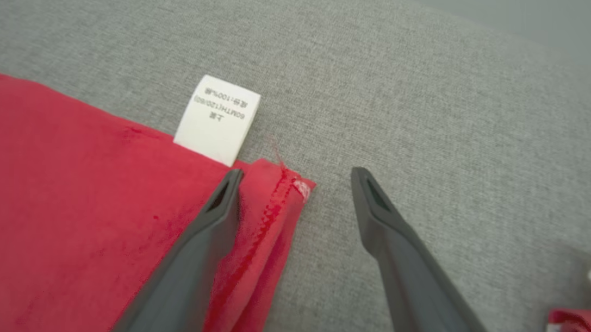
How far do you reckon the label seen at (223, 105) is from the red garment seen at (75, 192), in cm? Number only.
6.6

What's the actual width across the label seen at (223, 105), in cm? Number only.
2.8

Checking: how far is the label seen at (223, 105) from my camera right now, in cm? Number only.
11.4

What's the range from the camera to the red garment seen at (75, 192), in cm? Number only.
10.1

